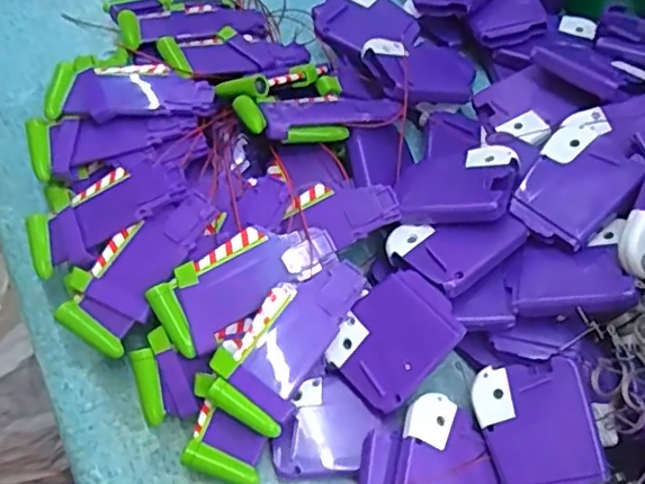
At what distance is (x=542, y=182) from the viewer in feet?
1.065

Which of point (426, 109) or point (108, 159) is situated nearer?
point (108, 159)

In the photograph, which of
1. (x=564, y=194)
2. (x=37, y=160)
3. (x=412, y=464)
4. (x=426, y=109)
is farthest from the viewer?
(x=426, y=109)

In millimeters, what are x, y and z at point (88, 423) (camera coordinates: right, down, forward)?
(-117, 92, 331)

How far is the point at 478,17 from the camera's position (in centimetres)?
41.3

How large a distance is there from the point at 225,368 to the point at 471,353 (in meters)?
0.122

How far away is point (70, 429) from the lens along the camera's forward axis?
0.331m

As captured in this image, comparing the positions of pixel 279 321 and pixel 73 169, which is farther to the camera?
pixel 73 169

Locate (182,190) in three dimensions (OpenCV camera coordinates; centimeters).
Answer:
(-7.0, -2.6, 33.0)

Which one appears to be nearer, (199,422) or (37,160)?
(199,422)

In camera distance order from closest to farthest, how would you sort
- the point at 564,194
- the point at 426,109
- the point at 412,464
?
the point at 412,464, the point at 564,194, the point at 426,109

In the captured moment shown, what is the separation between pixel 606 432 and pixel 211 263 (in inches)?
8.01

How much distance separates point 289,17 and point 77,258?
9.02 inches

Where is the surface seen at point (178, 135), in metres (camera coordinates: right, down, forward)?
(-0.078, -0.058, 0.360)

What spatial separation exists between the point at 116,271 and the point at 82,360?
0.185 ft

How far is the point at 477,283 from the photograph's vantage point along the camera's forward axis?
0.314m

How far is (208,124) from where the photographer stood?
0.361 metres

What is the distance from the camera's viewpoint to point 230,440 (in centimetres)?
31.0

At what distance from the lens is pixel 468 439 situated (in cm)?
30.2

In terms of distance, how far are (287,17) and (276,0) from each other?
0.080ft

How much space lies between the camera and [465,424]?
0.306 m

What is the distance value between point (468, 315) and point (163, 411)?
156mm

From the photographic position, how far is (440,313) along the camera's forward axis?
30.4 cm
